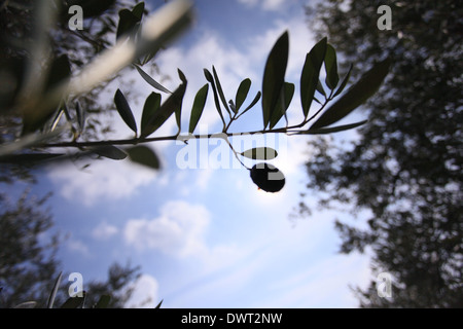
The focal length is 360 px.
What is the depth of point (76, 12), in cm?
22.3
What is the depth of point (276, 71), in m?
0.181
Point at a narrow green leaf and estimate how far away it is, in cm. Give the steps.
Pixel: (274, 76)
Edges: (263, 128), (286, 31)
Apparent size = sqrt((286 - 263)^2 + (128 - 31)^2) = 100 px
Actual size ≈ 5.1 cm
Depth = focal length * actual size / apparent size = 360 * 5.1 / 100 = 18.4 cm
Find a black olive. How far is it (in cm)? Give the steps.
Pixel: (268, 177)
Edges: (252, 168), (282, 186)
Apparent size = sqrt((282 - 252)^2 + (186 - 168)^2) = 35 px
Actual size ≈ 2.0 cm
Depth = focal length * actual size / apparent size = 360 * 2.0 / 35 = 20.6 cm
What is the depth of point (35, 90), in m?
0.158
